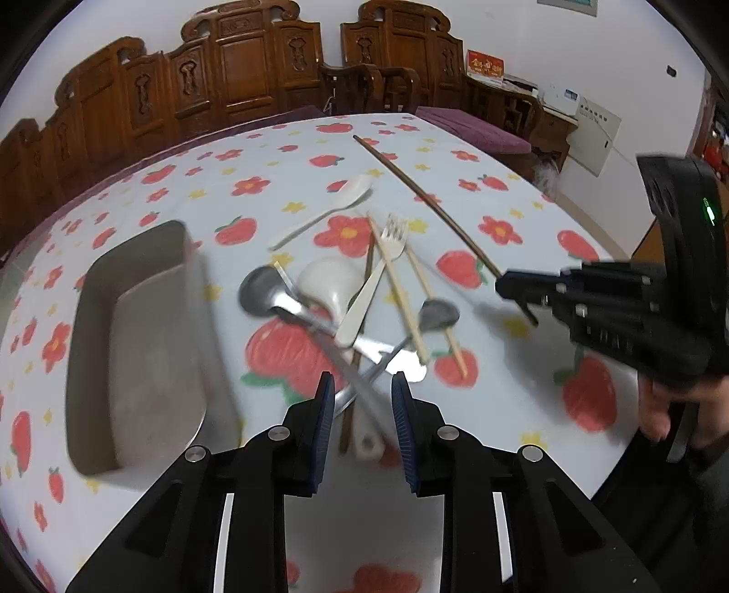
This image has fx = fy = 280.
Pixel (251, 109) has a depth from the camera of 901 mm.
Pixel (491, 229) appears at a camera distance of 301 mm.
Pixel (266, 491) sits 57 mm from the camera.
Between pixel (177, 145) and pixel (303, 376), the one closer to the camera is pixel (303, 376).
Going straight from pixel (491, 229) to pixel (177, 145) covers 1201 mm.
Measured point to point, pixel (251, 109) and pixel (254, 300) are 1159 mm apart.
